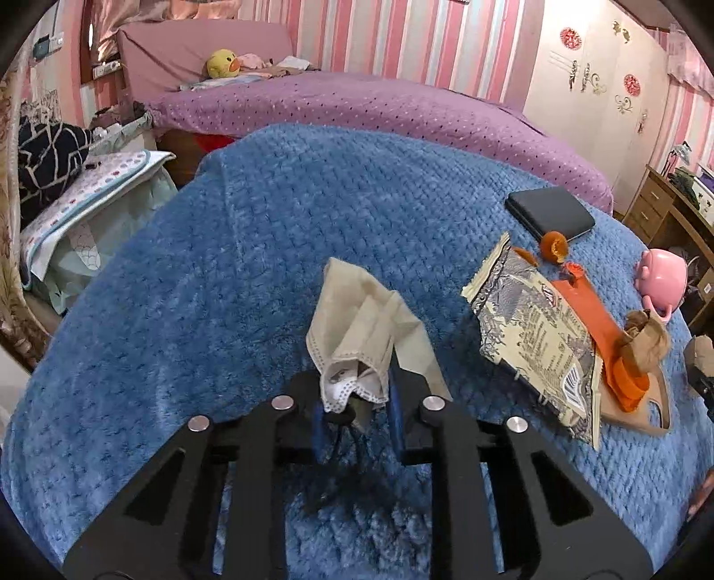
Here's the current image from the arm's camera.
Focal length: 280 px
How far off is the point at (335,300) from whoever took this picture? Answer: About 11.8 cm
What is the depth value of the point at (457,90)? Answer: About 207.8 cm
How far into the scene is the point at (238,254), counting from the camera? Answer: About 17.2 cm
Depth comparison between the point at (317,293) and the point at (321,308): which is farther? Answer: The point at (317,293)
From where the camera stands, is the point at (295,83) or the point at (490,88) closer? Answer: The point at (295,83)
